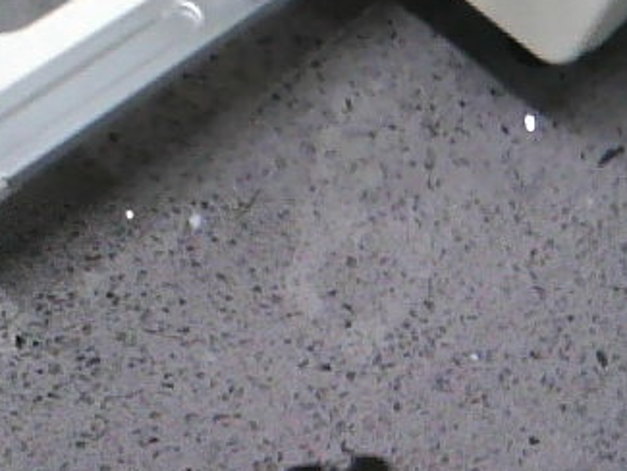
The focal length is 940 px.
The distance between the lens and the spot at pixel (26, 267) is 24.4 cm.
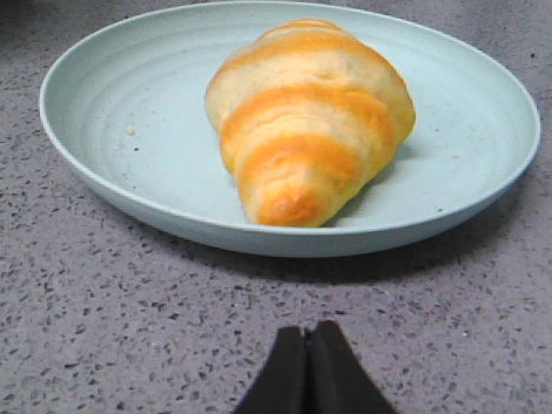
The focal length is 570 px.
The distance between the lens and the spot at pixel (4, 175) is 23.1 cm.
